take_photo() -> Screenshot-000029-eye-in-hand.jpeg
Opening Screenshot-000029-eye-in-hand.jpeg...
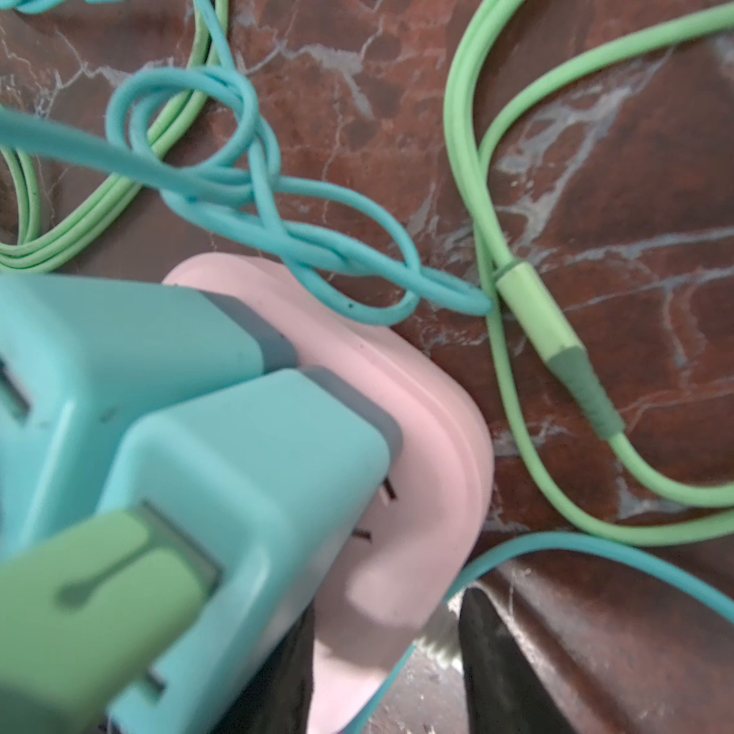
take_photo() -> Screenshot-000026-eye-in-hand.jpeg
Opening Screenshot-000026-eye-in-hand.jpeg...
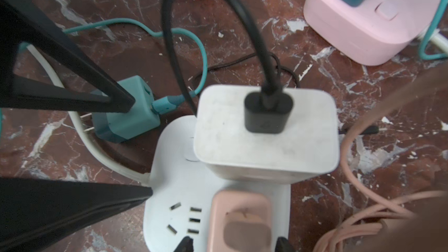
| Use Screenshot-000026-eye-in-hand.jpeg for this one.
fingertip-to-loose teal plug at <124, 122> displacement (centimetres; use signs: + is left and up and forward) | +8, +4, +7 |
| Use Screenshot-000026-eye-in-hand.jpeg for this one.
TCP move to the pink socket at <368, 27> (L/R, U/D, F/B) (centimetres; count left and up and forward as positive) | -11, +10, +10 |
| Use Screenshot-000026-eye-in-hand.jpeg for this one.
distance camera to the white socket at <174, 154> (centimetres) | 13 |
